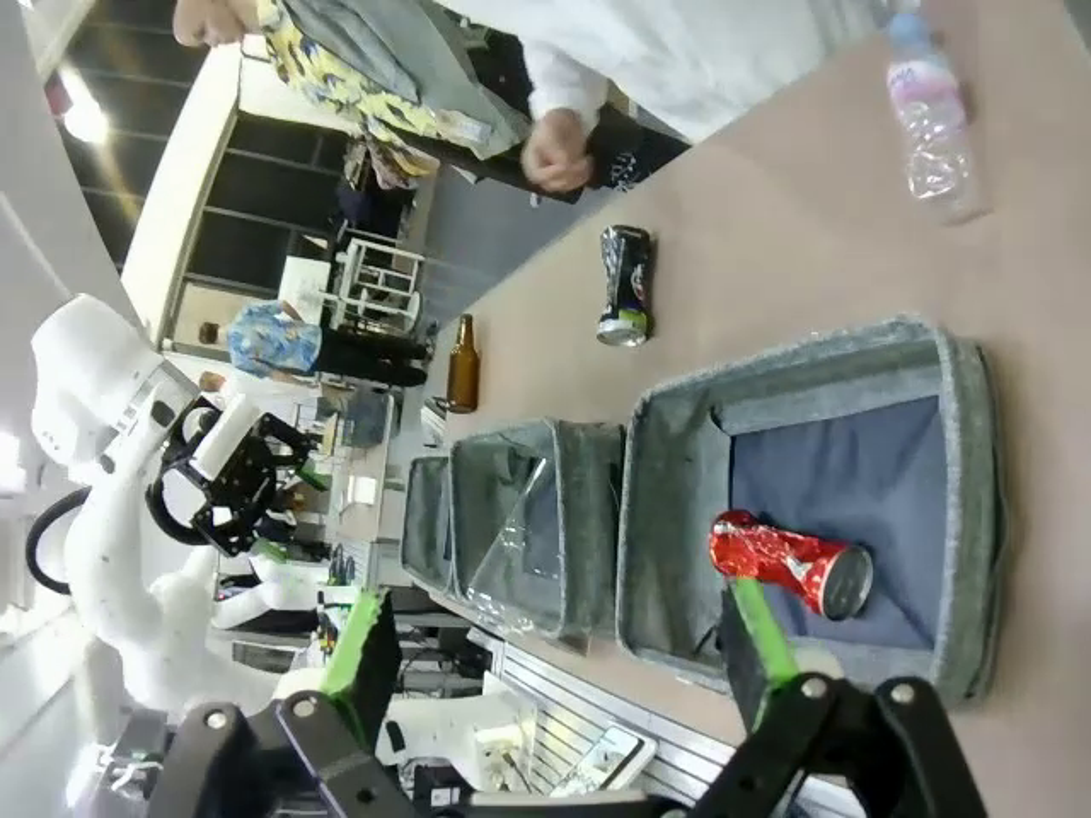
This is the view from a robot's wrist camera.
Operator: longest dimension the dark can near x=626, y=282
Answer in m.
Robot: 0.132 m
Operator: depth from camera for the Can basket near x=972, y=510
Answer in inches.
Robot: 10.2 in
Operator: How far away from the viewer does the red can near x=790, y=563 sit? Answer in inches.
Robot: 15.2 in
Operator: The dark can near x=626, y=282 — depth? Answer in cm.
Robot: 64.7 cm
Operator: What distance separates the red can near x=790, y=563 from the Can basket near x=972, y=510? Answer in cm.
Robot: 14.5 cm
